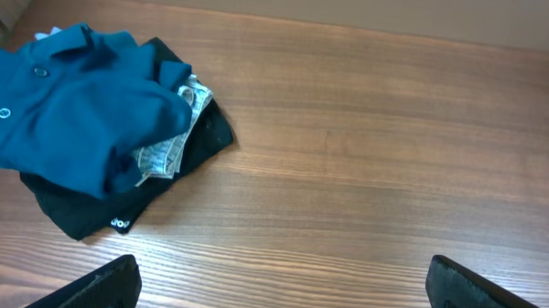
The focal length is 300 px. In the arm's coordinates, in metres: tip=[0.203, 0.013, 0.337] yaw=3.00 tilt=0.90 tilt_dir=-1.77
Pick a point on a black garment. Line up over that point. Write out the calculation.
Black garment: at (80, 214)
Where the gripper would land: (265, 298)
Offset right in the image: about -0.253 m
Offset up in the image: about 0.098 m
Image right, in the arm's axes = (cos(yaw), sin(yaw)) = (cos(3.00), sin(3.00)) = (-0.990, 0.141)
Image up, in the arm's axes = (-sin(yaw), cos(yaw)) = (-0.141, -0.990)
Move = offset right * image right + offset up * image up = -0.253 * (-0.990, 0.141) + 0.098 * (-0.141, -0.990) = (0.237, -0.133) m
Target = tip + move = (0.203, 0.013) + (0.237, -0.133) = (0.440, -0.120) m
Distance to move = sqrt(0.237^2 + (-0.133)^2) = 0.272 m
Lined up before moving (within 0.02 m)? 0.272 >= 0.02, so no
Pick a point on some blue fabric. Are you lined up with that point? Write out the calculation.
Blue fabric: at (97, 106)
Where the gripper would land: (265, 298)
Offset right in the image: about -0.211 m
Offset up in the image: about 0.202 m
Image right, in the arm's axes = (cos(yaw), sin(yaw)) = (cos(3.00), sin(3.00)) = (-0.990, 0.141)
Image up, in the arm's axes = (-sin(yaw), cos(yaw)) = (-0.141, -0.990)
Move = offset right * image right + offset up * image up = -0.211 * (-0.990, 0.141) + 0.202 * (-0.141, -0.990) = (0.180, -0.230) m
Target = tip + move = (0.203, 0.013) + (0.180, -0.230) = (0.383, -0.217) m
Distance to move = sqrt(0.180^2 + (-0.230)^2) = 0.292 m
Lined up (within 0.02 m)? 0.292 >= 0.02, so no
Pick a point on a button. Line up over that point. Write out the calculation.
Button: at (40, 71)
Where the gripper would land: (265, 298)
Offset right in the image: about -0.269 m
Offset up in the image: about 0.229 m
Image right, in the arm's axes = (cos(yaw), sin(yaw)) = (cos(3.00), sin(3.00)) = (-0.990, 0.141)
Image up, in the arm's axes = (-sin(yaw), cos(yaw)) = (-0.141, -0.990)
Move = offset right * image right + offset up * image up = -0.269 * (-0.990, 0.141) + 0.229 * (-0.141, -0.990) = (0.234, -0.265) m
Target = tip + move = (0.203, 0.013) + (0.234, -0.265) = (0.437, -0.252) m
Distance to move = sqrt(0.234^2 + (-0.265)^2) = 0.354 m
Lined up before moving (within 0.02 m)? 0.354 >= 0.02, so no
